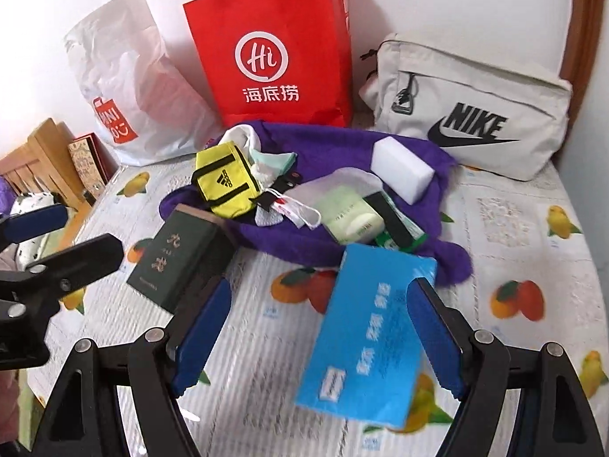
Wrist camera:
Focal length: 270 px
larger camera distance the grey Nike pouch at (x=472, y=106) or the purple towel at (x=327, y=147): the purple towel
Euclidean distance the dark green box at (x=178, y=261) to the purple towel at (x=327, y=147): 27.9 centimeters
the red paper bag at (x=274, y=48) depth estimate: 33.5 centimeters
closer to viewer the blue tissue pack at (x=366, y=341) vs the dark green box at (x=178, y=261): the blue tissue pack
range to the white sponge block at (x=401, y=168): 32.0 centimeters
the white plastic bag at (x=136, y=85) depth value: 31.7 centimeters
